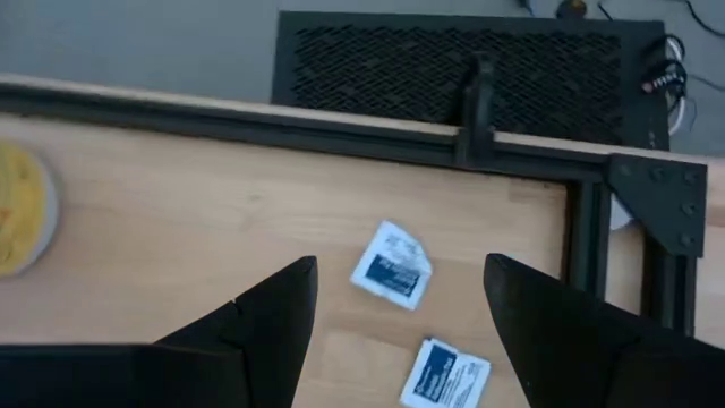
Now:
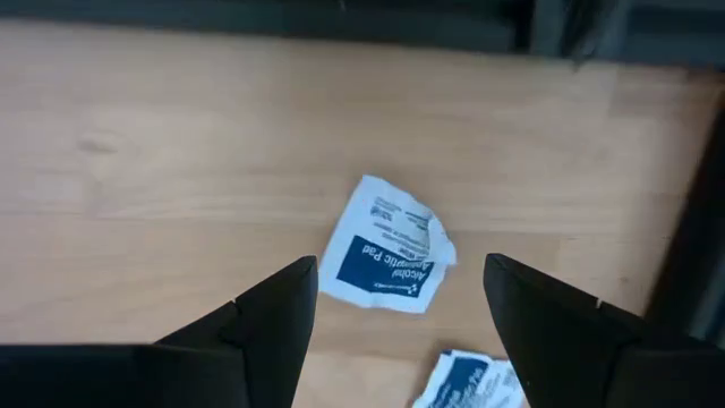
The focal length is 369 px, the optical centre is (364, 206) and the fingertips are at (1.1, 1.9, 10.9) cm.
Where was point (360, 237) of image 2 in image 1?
[379, 255]
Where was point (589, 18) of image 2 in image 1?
[479, 151]
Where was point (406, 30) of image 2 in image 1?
[402, 153]
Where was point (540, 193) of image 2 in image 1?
[476, 239]
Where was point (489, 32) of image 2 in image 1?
[439, 156]
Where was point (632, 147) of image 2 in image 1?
[522, 219]
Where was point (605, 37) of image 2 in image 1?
[494, 161]
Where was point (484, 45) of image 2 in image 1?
[437, 162]
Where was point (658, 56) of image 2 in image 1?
[518, 170]
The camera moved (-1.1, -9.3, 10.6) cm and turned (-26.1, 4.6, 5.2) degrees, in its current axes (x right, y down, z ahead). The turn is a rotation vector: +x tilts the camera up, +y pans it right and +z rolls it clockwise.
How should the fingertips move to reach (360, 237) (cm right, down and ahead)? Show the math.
Match in image 1: (379, 255)
Lens distortion: small
With the camera's turn undone = (379, 255) rotated by (26.1, -4.6, -5.2) degrees = (345, 82)
Shift in y = 82 - 237 = -155 px
Pixels from centre = 82 - 206 = -124 px
Depth = (focal length · move down - pixels from centre · move ahead) / shift = (369 · (-9.3) - (-124) · 10.6) / (-155) = (-3431.7 - (-1314.4)) / (-155) = -2117.3 / (-155) = 13.7 cm
Right of the camera = (x - centre x) · depth / focal length = (360 - 364) · 13.7 / 369 = -0.1 cm
Down from the camera = (y - centre y) · depth / focal length = (237 - 206) · 13.7 / 369 = 1.2 cm
Offset = (right, down, depth) - fingertips = (-0.1, 1.2, 13.7) - (1.1, 1.9, 10.9) = (-1.2, -0.7, 2.8) cm
If I closed now, would that point be between the fingertips? no
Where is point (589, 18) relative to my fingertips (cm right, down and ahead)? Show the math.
Match in image 1: (479, 151)
Lens distortion: small
With the camera's turn undone = (479, 151) rotated by (26.1, -4.6, -5.2) degrees = (452, -56)
Shift in x = 452 - 589 = -137 px
Pixels from centre = 452 - 364 = 88 px
Depth = (focal length · move right - pixels from centre · move ahead) / shift = (369 · (-1.1) - 88 · 10.6) / (-137) = (-405.9 - 932.8) / (-137) = -1338.7 / (-137) = 9.8 cm
Right of the camera = (x - centre x) · depth / focal length = (589 - 364) · 9.8 / 369 = 6.0 cm
Down from the camera = (y - centre y) · depth / focal length = (18 - 206) · 9.8 / 369 = -5.0 cm
Offset = (right, down, depth) - fingertips = (6.0, -5.0, 9.8) - (1.1, 1.9, 10.9) = (4.9, -6.9, -1.1) cm
If I closed now, would that point be between the fingertips? no
